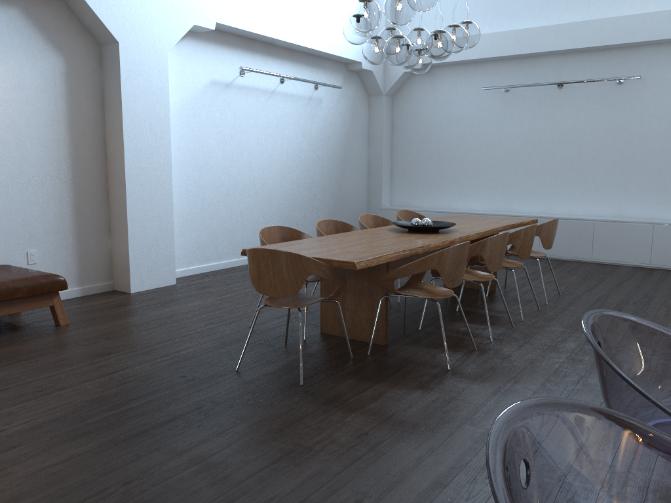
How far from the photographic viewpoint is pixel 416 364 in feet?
13.0

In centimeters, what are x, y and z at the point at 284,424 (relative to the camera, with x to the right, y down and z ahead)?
(-27, 91, 305)

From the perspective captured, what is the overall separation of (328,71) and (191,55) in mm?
2793

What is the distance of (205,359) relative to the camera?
4.05 meters

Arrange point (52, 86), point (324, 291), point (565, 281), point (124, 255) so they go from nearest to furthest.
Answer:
1. point (324, 291)
2. point (52, 86)
3. point (124, 255)
4. point (565, 281)

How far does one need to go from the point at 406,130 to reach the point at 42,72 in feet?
20.2

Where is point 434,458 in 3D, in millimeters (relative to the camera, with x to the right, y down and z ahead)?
(460, 962, 2695)

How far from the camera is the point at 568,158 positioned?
8.67 metres

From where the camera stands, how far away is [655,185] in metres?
8.06

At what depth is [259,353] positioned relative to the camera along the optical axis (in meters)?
4.18

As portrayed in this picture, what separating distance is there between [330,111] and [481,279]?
536cm

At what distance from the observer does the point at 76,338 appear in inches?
179

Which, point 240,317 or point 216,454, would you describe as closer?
point 216,454

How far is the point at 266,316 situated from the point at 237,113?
341 centimetres

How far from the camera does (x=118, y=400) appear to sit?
11.0 feet

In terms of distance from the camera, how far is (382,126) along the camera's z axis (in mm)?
10066

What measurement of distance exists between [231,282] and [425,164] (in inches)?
184

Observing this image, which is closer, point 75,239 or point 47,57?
point 47,57

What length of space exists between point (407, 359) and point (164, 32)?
441 cm

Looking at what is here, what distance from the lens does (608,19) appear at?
7.89 metres

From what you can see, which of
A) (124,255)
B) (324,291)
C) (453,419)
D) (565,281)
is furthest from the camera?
(565,281)

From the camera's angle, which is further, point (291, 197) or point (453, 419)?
point (291, 197)

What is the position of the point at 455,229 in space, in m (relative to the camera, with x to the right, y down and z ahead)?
(1.13, -0.21, 5.50)
